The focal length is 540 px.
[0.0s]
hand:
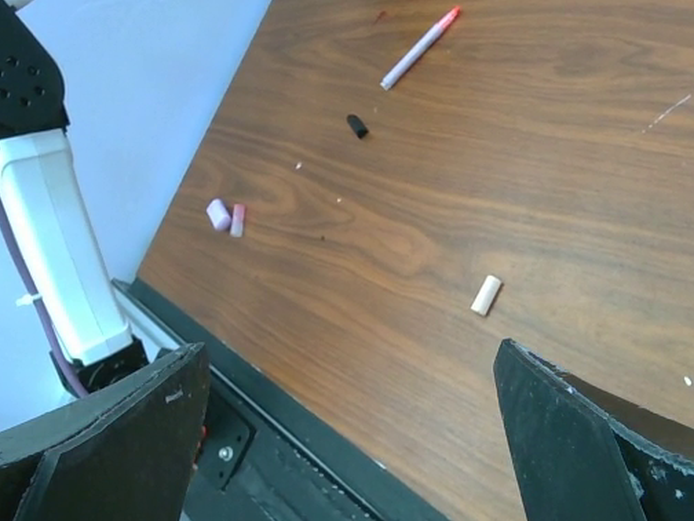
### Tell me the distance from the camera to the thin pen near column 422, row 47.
55.1 centimeters

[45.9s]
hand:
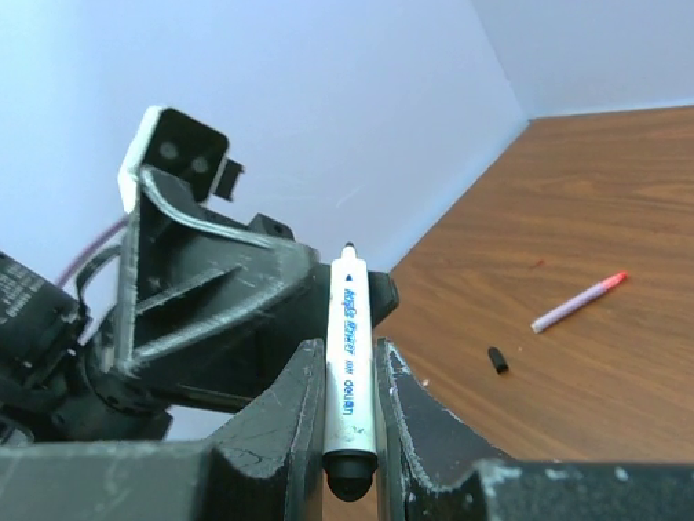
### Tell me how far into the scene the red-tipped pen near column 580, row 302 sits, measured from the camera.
53.1 centimeters

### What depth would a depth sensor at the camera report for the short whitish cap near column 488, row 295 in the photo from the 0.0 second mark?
41.6 centimeters

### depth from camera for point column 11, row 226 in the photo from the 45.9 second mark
59.8 centimeters

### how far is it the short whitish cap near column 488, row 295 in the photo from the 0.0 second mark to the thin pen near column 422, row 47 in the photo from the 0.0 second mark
27.7 centimeters

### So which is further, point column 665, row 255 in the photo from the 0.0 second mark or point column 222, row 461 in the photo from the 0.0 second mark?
point column 222, row 461 in the photo from the 0.0 second mark

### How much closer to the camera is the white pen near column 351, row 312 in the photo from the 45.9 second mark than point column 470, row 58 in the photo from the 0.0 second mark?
35.5 centimeters

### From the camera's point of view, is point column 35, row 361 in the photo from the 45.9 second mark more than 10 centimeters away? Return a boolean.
true

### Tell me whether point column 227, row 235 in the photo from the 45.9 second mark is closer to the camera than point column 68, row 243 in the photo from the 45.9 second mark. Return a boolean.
true

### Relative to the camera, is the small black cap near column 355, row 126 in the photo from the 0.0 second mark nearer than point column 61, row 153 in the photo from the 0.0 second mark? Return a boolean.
false

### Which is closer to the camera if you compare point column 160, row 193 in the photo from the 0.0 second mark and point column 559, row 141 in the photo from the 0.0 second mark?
point column 559, row 141 in the photo from the 0.0 second mark

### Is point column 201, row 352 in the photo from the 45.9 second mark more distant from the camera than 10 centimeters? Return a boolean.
true

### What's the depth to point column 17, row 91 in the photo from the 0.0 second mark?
40.1 centimeters

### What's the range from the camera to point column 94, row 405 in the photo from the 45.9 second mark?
26.6 centimeters

